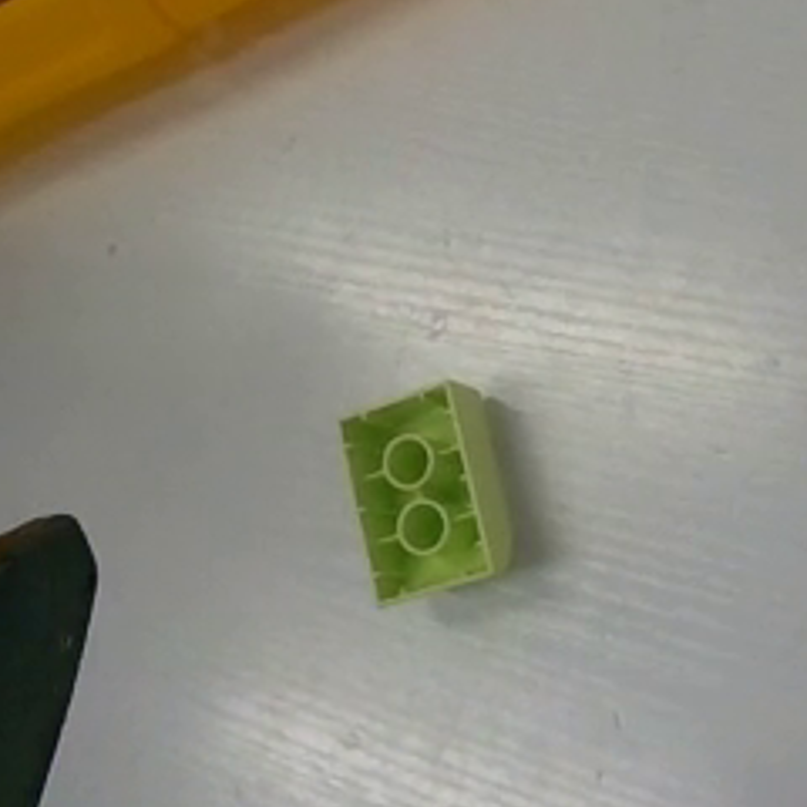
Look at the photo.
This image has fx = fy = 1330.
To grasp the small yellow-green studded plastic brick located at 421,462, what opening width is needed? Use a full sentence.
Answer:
The real width of the small yellow-green studded plastic brick located at 421,462 is roughly 1.4 inches.
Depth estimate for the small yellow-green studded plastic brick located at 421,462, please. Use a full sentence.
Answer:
Looking through the camera, the small yellow-green studded plastic brick located at 421,462 is about 12.6 inches away.
